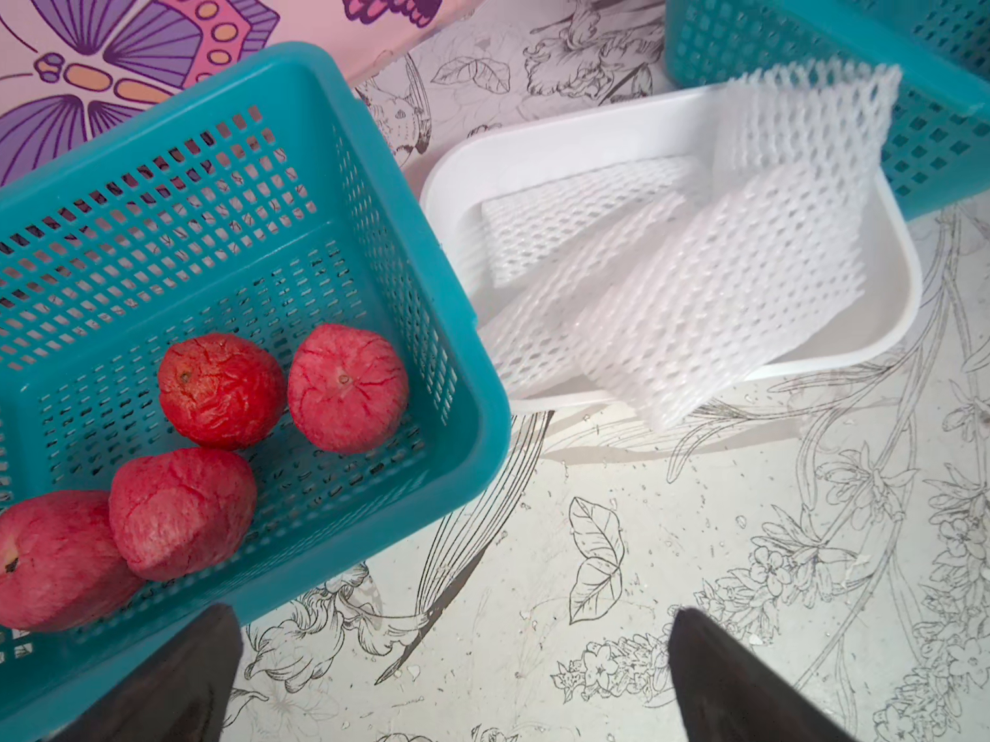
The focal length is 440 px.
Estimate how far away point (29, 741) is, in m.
0.17
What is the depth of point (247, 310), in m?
0.33
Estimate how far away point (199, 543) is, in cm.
23.3
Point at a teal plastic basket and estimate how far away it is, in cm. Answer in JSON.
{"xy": [231, 216], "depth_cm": 30.1}
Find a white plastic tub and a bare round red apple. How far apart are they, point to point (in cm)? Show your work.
White plastic tub: at (505, 161), depth ≈ 27.6 cm
Bare round red apple: at (53, 577), depth ≈ 22.4 cm
Difference across the image ≈ 32.7 cm
Depth difference = 27.6 - 22.4 = 5.2 cm
Distance = √(difference across the image² + depth difference²) = √(32.7² + 5.2²) = 33.1 cm
